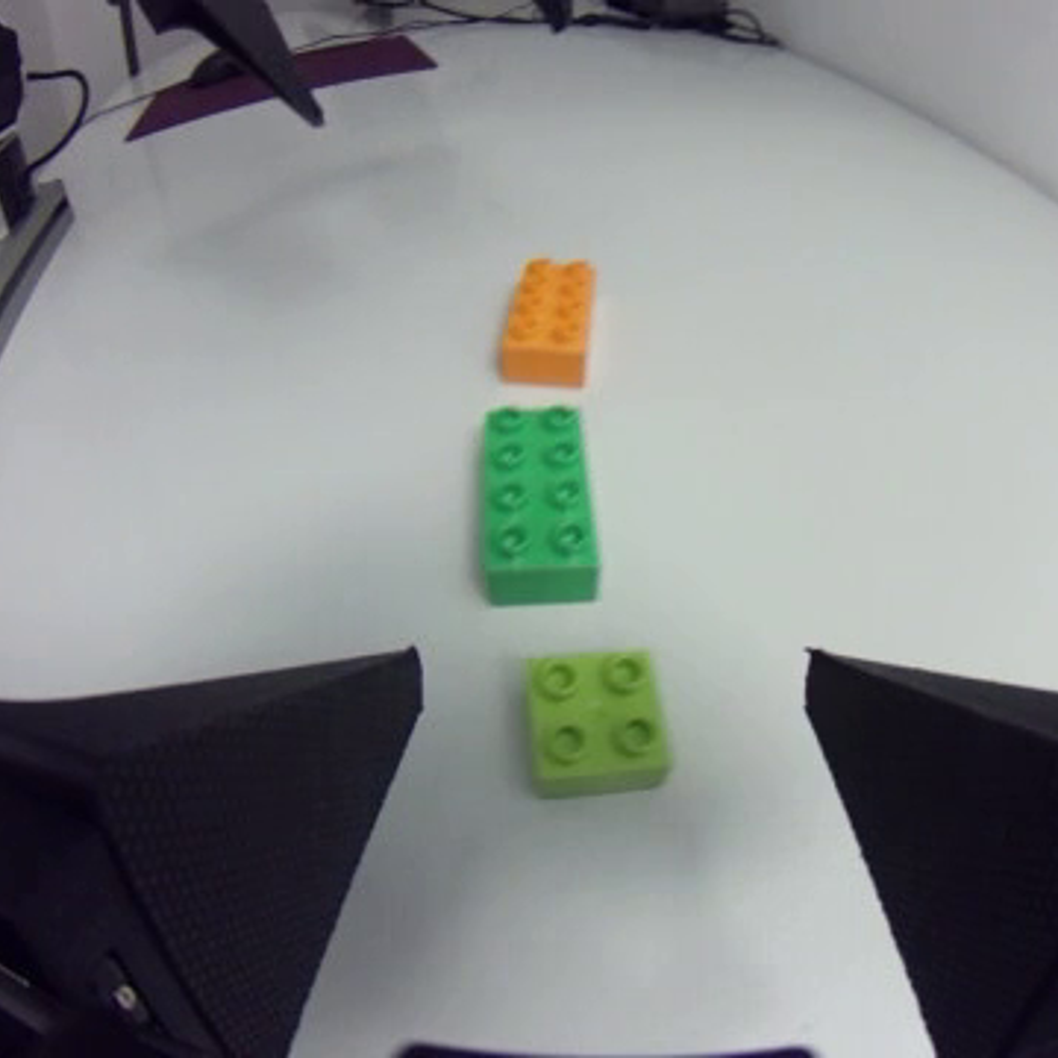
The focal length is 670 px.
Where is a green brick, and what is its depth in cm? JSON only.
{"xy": [533, 504], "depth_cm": 19.2}
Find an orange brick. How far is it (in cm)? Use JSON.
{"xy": [545, 321], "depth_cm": 25.1}
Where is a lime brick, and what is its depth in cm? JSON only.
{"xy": [601, 721], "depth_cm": 15.2}
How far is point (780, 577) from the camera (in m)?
0.205
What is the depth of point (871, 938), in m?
0.132
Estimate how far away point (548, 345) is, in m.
0.242
